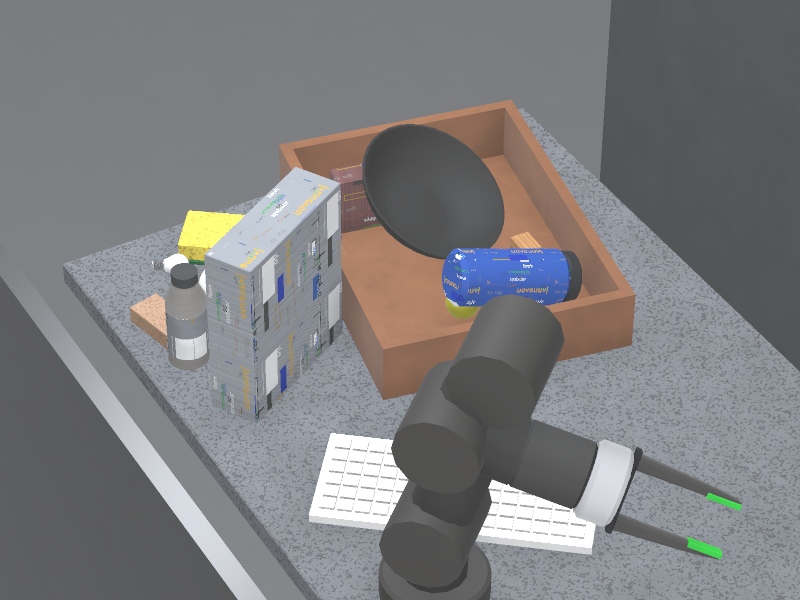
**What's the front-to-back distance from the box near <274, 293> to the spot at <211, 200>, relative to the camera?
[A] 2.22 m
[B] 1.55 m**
[B]

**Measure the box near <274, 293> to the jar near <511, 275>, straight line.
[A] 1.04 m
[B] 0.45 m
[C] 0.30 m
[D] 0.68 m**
[C]

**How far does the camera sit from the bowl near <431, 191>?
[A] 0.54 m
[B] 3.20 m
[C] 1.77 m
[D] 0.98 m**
[B]

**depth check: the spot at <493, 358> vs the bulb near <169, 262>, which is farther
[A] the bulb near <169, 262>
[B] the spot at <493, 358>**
[A]

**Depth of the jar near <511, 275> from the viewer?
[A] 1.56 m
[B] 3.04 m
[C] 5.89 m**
[B]

